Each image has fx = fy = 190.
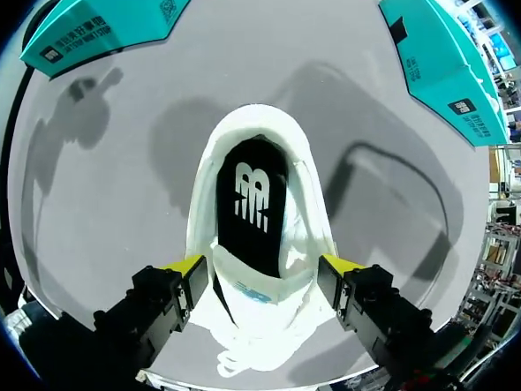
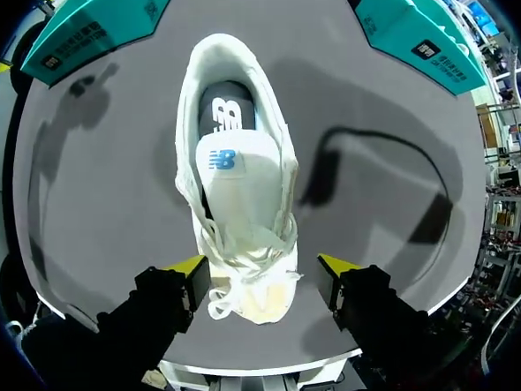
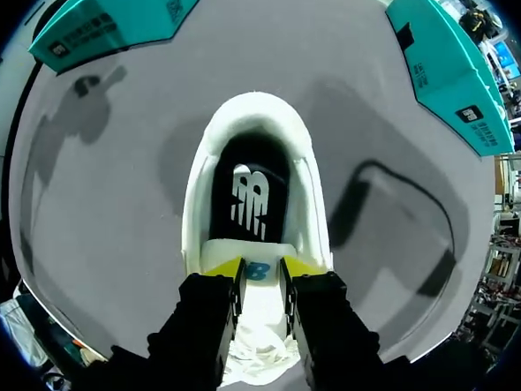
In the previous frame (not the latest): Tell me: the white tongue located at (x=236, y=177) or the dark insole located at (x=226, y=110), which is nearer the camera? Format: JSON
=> {"answer": "white tongue"}
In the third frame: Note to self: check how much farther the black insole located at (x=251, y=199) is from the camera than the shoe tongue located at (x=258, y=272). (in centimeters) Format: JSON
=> {"answer_cm": 3.1}
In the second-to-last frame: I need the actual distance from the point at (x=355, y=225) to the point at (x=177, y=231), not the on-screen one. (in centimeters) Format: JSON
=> {"answer_cm": 23.8}
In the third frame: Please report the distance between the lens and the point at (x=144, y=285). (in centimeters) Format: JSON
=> {"answer_cm": 18.1}
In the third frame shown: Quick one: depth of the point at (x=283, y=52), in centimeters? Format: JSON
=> {"answer_cm": 18.8}
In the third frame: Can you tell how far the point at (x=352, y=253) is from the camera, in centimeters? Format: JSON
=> {"answer_cm": 19.6}
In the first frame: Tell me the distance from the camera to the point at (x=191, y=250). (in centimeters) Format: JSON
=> {"answer_cm": 11.0}
